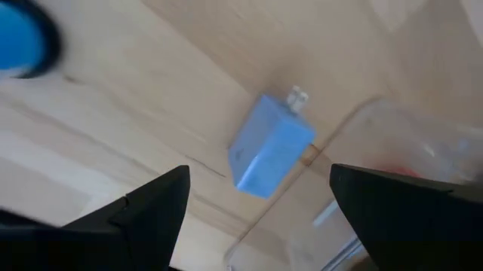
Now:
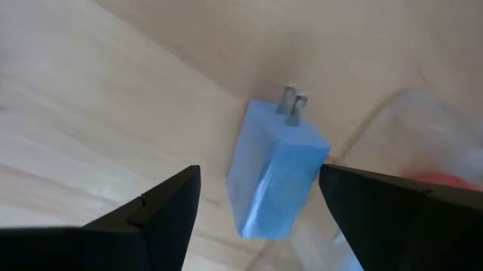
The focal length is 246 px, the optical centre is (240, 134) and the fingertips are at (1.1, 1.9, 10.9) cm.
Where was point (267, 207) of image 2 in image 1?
[259, 171]
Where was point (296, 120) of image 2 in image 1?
[295, 112]
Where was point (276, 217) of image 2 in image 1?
[266, 179]
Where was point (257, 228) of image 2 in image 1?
[249, 184]
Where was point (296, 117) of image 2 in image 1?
[293, 109]
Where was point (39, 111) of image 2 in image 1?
[95, 85]
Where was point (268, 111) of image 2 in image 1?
[275, 103]
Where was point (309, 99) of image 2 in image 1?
[306, 99]
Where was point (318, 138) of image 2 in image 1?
[308, 127]
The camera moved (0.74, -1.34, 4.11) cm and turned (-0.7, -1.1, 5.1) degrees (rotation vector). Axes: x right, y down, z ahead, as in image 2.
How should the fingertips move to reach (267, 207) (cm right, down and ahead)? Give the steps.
Match in image 1: (259, 171)
Lens distortion: small
Corrected for the turn = (259, 171) rotated by (0.7, 1.1, -5.1) degrees = (267, 166)
Parallax in y = 166 - 207 = -41 px
Pixels from centre = 166 - 134 = 32 px
Depth = (focal length * move down - pixels from centre * move ahead) / parallax = (246 * (-1.34) - 32 * 4.11) / (-41) = (-329.64 - 131.52) / (-41) = -461.16 / (-41) = 11.2 cm
Right of the camera = (x - centre x) * depth / focal length = (267 - 240) * 11.2 / 246 = 1.2 cm
Down from the camera = (y - centre y) * depth / focal length = (207 - 134) * 11.2 / 246 = 3.3 cm
Offset = (right, down, depth) - fingertips = (1.2, 3.3, 11.2) - (1.1, 1.9, 10.9) = (0.1, 1.4, 0.3) cm
Would the fingertips close on that exact spot? maybe
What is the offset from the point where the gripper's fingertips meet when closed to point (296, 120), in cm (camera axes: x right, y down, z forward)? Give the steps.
Match in image 1: (295, 112)
Lens distortion: small
Corrected for the turn = (295, 112) rotated by (0.7, 1.1, -5.1) degrees = (298, 104)
Parallax in y = 104 - 120 = -16 px
Pixels from centre = 104 - 134 = -30 px
Depth = (focal length * move down - pixels from centre * move ahead) / parallax = (246 * (-1.34) - (-30) * 4.11) / (-16) = (-329.64 - (-123.3)) / (-16) = -206.34 / (-16) = 12.9 cm
Right of the camera = (x - centre x) * depth / focal length = (296 - 240) * 12.9 / 246 = 2.9 cm
Down from the camera = (y - centre y) * depth / focal length = (120 - 134) * 12.9 / 246 = -0.7 cm
Offset = (right, down, depth) - fingertips = (2.9, -0.7, 12.9) - (1.1, 1.9, 10.9) = (1.8, -2.6, 2.0) cm
Would the fingertips close on that exact spot? no
